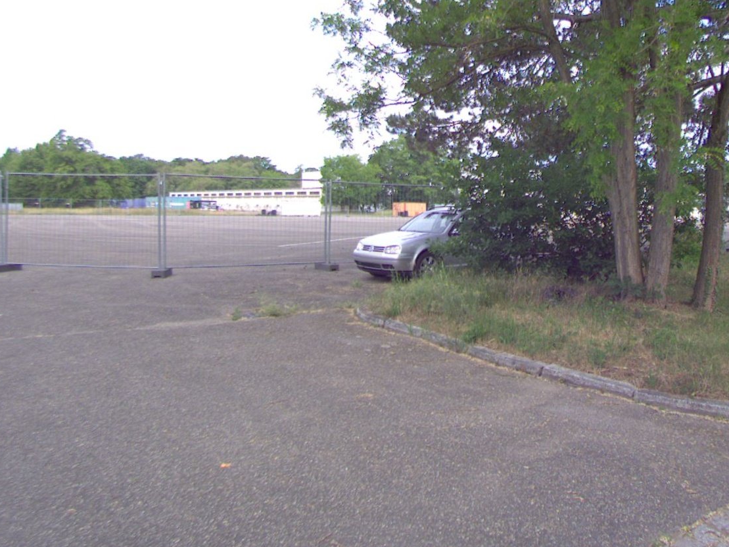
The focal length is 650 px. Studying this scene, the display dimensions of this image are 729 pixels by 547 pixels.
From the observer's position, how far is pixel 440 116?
54.6 ft

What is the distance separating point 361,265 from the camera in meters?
13.2

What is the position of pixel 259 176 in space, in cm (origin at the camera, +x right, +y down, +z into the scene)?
(-221, -201, 1425)

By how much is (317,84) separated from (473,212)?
3.10 meters

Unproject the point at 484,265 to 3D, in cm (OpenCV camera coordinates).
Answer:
(211, -13, 1127)

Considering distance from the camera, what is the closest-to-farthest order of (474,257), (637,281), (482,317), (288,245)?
(482,317) < (637,281) < (474,257) < (288,245)

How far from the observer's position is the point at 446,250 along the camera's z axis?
1047cm

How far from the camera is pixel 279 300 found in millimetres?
10595

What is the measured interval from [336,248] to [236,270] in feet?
24.4

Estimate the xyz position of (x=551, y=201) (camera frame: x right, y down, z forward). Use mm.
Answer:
(2732, -999, 9232)

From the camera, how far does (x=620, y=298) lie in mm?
8414

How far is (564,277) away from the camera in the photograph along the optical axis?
9535mm

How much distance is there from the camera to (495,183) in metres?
8.66

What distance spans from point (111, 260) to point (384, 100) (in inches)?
370

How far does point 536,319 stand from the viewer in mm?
7192

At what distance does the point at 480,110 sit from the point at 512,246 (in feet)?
7.02

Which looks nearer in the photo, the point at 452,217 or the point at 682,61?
the point at 682,61

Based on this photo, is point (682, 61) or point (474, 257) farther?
point (474, 257)

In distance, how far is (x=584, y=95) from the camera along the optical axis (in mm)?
4438

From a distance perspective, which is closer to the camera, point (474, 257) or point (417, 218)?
point (474, 257)

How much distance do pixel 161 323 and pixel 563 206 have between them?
19.5 ft

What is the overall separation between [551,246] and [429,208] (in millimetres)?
3929

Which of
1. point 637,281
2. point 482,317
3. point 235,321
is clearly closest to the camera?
point 482,317
